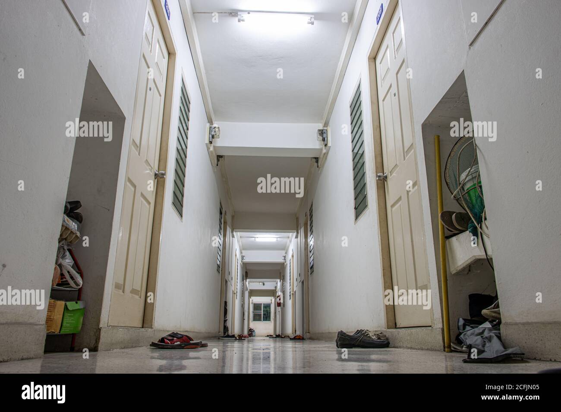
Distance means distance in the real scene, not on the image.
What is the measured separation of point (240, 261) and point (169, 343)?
12309 millimetres

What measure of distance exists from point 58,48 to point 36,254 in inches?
35.8

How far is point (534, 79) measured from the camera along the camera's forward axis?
1510 mm

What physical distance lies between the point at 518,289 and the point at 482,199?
0.60 meters

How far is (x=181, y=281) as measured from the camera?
4.28 meters

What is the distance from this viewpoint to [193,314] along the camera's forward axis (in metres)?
5.00

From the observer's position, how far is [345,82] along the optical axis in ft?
16.2

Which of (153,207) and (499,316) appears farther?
(153,207)

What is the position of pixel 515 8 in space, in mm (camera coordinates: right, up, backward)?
(978, 824, -1624)

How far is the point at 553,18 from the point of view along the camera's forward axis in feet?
4.64

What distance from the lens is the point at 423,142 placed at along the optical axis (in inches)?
102

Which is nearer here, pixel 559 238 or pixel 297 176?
pixel 559 238

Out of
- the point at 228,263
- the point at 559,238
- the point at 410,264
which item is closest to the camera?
the point at 559,238

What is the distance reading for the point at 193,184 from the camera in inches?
191

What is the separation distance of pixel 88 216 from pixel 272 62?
334 cm

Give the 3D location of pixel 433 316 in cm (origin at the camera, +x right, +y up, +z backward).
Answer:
(96, -69, -244)

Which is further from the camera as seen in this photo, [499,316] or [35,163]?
[499,316]

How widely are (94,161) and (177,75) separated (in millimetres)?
1816

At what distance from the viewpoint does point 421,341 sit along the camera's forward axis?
255cm

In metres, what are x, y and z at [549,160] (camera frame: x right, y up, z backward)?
(0.98, 0.17, -1.42)

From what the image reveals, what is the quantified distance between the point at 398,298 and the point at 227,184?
5.82 meters

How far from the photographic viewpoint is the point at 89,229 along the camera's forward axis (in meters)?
2.43

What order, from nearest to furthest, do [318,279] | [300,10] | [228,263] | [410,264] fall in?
[410,264] → [300,10] → [318,279] → [228,263]
